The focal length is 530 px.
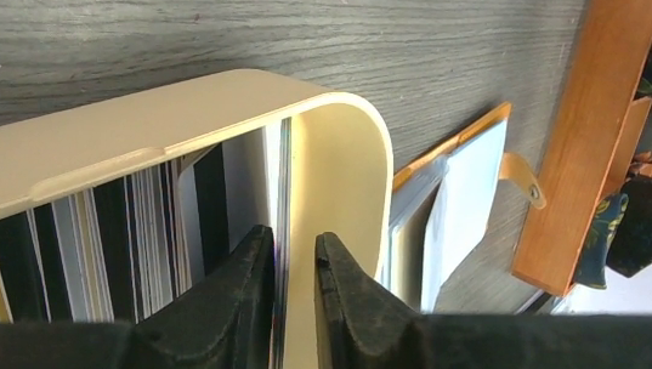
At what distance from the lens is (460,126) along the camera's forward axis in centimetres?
30.2

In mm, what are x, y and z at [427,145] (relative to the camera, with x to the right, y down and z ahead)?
(53, -21, 280)

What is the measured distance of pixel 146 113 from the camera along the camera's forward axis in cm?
12.0

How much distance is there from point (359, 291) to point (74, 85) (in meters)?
0.086

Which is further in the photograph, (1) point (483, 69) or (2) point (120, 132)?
(1) point (483, 69)

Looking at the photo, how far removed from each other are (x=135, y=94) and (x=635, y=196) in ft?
1.598

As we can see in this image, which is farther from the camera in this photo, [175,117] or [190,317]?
[175,117]

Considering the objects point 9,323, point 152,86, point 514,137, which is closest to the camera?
point 9,323

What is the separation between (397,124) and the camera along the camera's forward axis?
0.248m

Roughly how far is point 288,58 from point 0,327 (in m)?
0.155

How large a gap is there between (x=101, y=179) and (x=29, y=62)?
4.2cm

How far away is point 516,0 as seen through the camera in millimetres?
302

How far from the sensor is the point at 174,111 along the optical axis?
0.122m

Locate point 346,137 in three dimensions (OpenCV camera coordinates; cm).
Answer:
(0.6, -1.5, 16.9)

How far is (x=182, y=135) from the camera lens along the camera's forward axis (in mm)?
109

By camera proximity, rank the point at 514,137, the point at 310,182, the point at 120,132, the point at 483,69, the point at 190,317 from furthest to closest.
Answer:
1. the point at 514,137
2. the point at 483,69
3. the point at 310,182
4. the point at 120,132
5. the point at 190,317

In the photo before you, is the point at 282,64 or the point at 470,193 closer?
the point at 282,64

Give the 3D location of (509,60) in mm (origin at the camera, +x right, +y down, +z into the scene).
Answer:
(111, -76, 323)

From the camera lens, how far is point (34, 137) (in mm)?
106

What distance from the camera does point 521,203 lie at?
1.449ft

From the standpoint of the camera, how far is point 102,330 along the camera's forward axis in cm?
3.3

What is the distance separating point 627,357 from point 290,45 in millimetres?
158

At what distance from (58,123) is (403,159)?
18.0 cm
